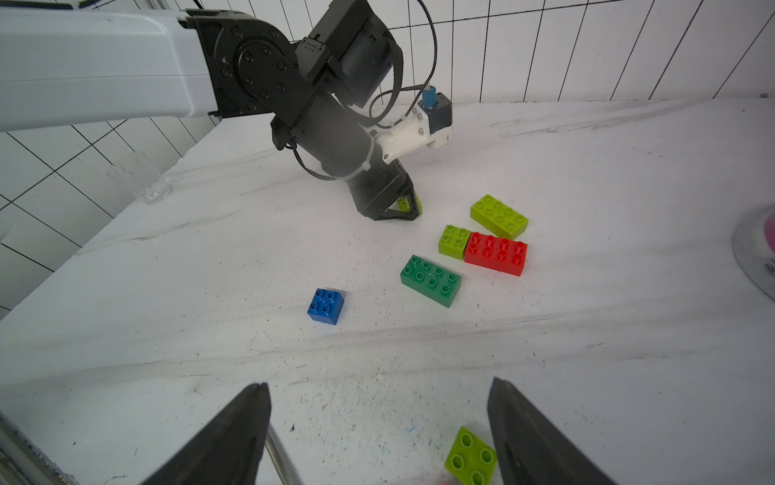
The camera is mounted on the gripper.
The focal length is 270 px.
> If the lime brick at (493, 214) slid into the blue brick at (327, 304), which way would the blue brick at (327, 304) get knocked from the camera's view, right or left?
left
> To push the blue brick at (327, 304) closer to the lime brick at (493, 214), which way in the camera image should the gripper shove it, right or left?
right
